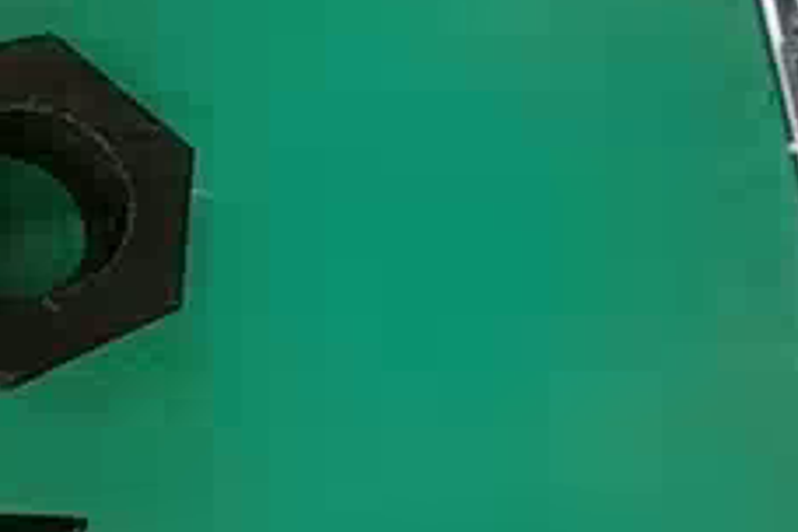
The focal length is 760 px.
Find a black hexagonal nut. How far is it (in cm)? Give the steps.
Pixel: (15, 99)
Endpoints: (10, 43), (10, 386)
Apparent size = 386 - 43 = 343 px
True size ≈ 9.1 cm
Depth = focal length · true size / apparent size = 760 · 9.1 / 343 = 20.2 cm
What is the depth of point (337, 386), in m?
0.304
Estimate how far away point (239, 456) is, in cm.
27.5
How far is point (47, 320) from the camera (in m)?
0.197
